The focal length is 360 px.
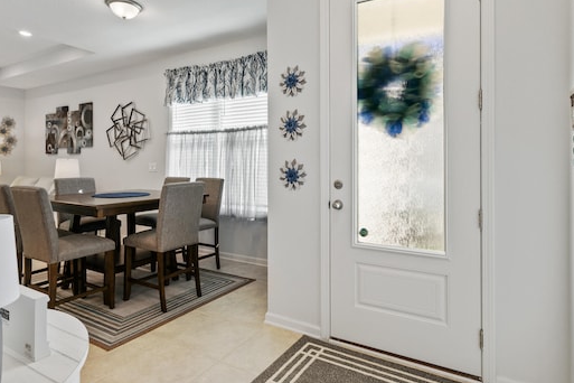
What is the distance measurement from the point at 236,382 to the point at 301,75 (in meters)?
1.82

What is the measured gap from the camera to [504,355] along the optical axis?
1.79 metres

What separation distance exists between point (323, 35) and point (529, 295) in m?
1.79

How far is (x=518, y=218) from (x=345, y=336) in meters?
1.20

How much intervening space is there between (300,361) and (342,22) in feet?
6.57

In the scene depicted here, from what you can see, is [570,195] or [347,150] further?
[347,150]

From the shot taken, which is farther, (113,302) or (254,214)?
(254,214)

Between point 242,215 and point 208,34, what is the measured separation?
200 centimetres

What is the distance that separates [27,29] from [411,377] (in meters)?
4.56

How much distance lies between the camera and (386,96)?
202cm

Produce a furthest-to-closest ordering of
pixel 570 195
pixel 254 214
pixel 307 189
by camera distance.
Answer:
pixel 254 214 → pixel 307 189 → pixel 570 195

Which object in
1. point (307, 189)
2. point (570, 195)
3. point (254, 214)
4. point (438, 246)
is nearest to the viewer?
point (570, 195)

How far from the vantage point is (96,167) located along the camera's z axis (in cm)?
541

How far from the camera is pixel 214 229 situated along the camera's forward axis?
4067 millimetres

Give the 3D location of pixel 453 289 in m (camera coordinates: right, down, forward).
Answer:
(0.88, 0.51, 1.89)

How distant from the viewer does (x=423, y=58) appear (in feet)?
6.22

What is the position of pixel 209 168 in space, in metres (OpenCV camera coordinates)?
(-0.92, -0.28, 4.26)

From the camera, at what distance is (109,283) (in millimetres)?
2836

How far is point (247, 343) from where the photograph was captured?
2.30 metres

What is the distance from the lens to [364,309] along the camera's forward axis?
216 cm

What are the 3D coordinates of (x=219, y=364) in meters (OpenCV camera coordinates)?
(-0.38, 0.97, 2.07)

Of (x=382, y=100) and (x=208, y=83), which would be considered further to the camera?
(x=208, y=83)

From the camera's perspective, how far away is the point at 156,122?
185 inches
